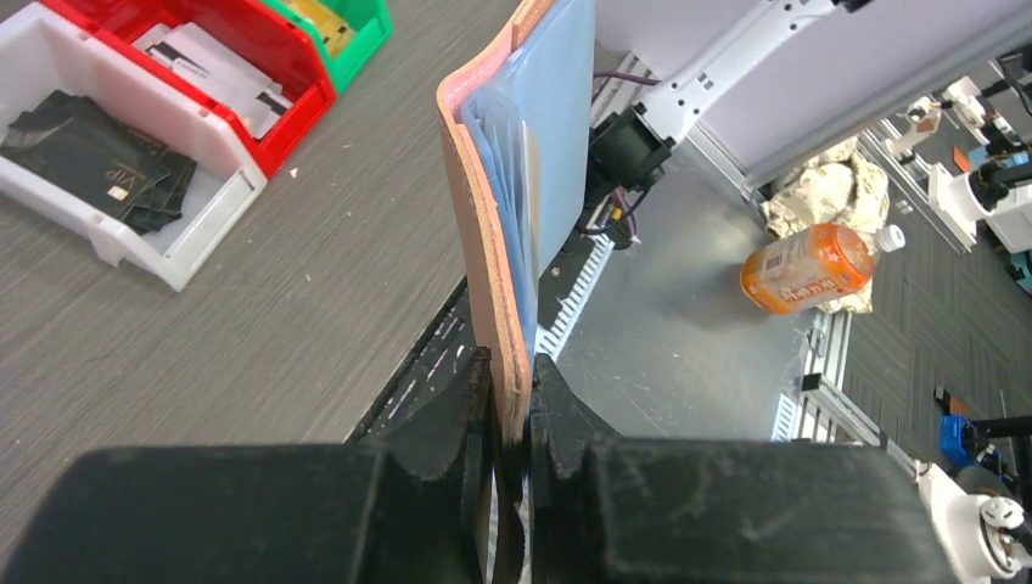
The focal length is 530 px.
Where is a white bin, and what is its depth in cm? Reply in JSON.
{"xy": [55, 57], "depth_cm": 38.6}
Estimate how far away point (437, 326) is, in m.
0.53
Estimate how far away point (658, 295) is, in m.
0.69
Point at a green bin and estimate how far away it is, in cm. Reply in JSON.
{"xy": [342, 66], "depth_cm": 51.2}
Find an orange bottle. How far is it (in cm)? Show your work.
Position in the image: (811, 268)
Endpoints: (811, 227), (835, 299)
Size in pixels = √((835 − 811)² + (299 − 227)²) = 76 px
True size ≈ 10.1 cm
Distance from the camera = focal length × true size ÷ size in pixels = 530 × 10.1 ÷ 76 = 70.4 cm
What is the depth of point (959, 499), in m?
0.79
